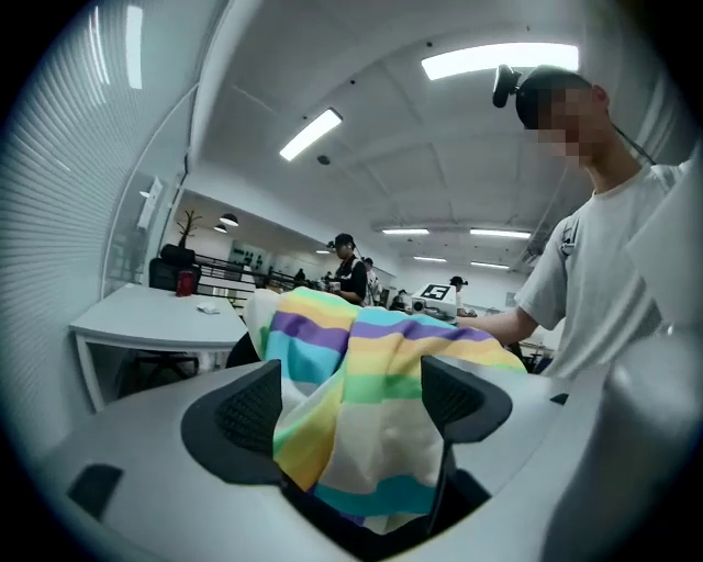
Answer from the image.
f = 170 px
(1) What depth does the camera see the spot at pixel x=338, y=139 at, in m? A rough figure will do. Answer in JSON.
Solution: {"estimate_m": 2.44}
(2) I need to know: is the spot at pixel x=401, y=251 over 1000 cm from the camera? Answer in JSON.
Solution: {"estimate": false}
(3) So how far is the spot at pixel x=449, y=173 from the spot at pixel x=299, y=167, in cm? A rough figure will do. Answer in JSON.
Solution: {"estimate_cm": 313}
